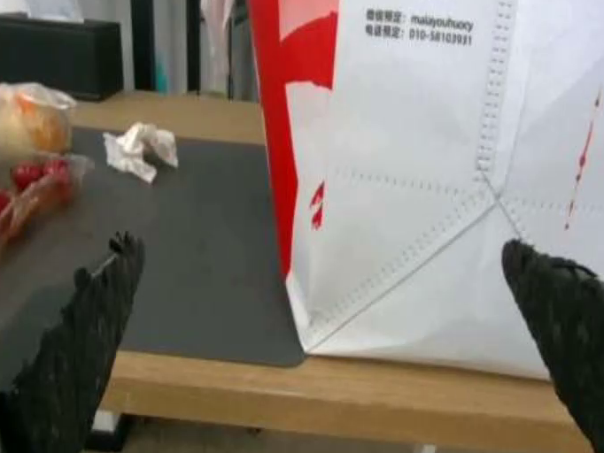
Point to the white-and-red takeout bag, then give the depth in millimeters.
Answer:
[481, 136], 249 millimeters

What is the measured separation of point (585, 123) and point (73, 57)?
0.762 metres

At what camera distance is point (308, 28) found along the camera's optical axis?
0.256 meters

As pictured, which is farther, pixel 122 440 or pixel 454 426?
pixel 122 440

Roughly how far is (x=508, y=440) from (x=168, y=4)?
1.343 meters

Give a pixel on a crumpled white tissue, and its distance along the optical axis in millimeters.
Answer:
[143, 147], 496 millimeters

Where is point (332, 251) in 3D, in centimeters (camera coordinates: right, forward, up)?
(2.0, 27.9, -1.3)

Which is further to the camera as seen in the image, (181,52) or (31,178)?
(181,52)

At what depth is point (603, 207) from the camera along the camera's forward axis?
254 millimetres

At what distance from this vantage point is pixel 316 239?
11.00 inches

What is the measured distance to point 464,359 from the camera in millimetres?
289

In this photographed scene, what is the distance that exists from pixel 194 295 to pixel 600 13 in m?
0.291

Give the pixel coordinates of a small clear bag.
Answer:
(19,118)

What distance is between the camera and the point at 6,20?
0.722 metres

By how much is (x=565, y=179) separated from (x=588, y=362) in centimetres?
18.7

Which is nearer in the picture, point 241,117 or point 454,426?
point 454,426

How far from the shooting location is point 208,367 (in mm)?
284

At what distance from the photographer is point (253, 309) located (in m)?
0.337

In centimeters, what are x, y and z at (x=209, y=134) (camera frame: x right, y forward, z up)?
(-14.4, 67.1, 10.7)

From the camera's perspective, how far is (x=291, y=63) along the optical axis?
26.9cm
